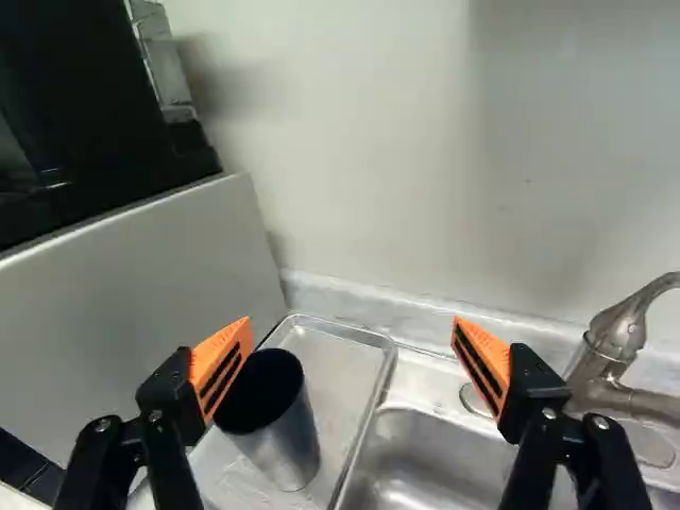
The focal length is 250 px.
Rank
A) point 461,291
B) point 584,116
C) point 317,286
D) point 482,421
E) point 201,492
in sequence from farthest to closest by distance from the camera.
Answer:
point 317,286 > point 461,291 > point 482,421 > point 201,492 > point 584,116

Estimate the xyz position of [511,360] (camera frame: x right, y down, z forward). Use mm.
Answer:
(78, 46, 122)

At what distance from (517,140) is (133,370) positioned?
510 millimetres

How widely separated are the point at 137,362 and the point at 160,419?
0.245 metres

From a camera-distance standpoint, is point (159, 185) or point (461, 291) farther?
point (461, 291)

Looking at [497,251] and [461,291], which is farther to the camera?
[461,291]

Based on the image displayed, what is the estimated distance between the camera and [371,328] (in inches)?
20.31

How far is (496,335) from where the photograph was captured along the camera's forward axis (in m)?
0.415

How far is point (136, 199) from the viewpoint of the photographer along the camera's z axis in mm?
284

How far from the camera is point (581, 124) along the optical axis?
267mm

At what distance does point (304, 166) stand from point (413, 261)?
0.801 ft

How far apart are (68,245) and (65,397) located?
14.2cm

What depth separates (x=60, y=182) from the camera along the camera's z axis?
22.7cm

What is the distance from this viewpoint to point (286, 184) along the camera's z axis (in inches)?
17.87

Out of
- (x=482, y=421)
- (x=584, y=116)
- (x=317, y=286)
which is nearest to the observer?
(x=584, y=116)

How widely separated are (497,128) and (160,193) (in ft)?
1.338

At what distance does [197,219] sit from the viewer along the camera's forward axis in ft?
1.046

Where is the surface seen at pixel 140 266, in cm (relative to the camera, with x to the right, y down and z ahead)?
(-22.3, 0.0, 26.9)

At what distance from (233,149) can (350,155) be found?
0.229m

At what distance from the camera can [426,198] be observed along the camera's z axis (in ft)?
1.221

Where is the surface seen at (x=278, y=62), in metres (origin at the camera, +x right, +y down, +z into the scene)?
(-0.099, -0.285, 0.352)

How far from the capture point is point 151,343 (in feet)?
0.951

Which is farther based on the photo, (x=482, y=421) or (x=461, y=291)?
(x=461, y=291)
